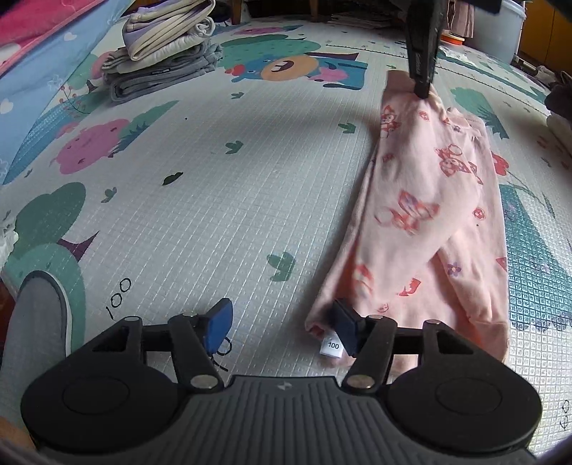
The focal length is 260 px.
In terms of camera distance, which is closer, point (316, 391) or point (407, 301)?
point (316, 391)

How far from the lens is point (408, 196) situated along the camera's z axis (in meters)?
0.205

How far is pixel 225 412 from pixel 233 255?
0.509 ft

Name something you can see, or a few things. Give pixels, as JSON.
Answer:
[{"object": "grey slipper", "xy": [36, 329]}]

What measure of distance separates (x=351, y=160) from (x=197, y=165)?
160mm

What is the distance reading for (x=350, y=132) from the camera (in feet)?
0.916

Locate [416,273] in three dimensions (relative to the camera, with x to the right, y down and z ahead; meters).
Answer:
(0.099, 0.022, 0.174)

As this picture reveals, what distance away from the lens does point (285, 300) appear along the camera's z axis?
0.175 meters

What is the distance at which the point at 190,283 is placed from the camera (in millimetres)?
189

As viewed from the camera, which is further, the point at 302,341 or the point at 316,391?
the point at 302,341

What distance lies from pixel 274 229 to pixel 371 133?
175mm

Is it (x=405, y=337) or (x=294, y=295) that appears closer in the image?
(x=405, y=337)

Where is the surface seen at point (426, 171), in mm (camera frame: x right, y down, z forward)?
(135, -66, 214)

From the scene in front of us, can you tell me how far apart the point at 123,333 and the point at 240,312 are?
0.341ft

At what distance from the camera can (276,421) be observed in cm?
4.6

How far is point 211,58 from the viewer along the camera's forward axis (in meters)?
0.427

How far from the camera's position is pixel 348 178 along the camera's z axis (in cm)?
23.5

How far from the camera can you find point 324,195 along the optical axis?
0.225 meters
